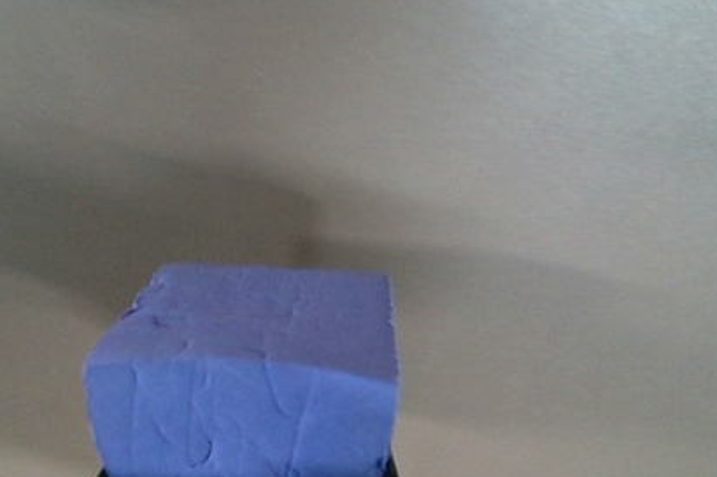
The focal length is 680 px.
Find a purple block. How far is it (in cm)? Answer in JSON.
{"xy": [244, 384], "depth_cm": 12.2}
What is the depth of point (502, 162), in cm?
20.5
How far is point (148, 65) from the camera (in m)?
0.206
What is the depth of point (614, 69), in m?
0.191
